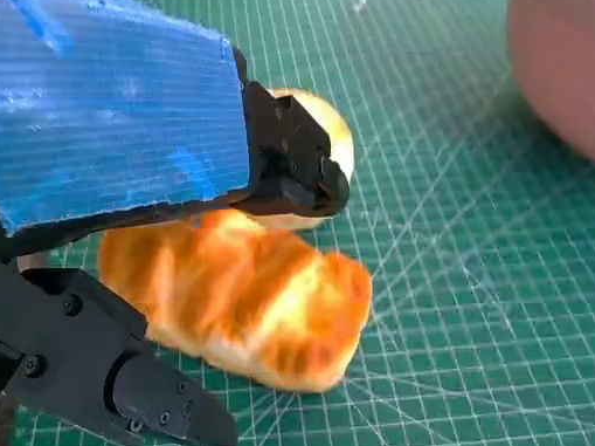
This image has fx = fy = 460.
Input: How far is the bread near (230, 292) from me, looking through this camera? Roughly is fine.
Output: 6 in.
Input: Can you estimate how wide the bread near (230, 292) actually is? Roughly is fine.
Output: 2 in.
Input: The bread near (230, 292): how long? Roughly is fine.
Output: 4 in.
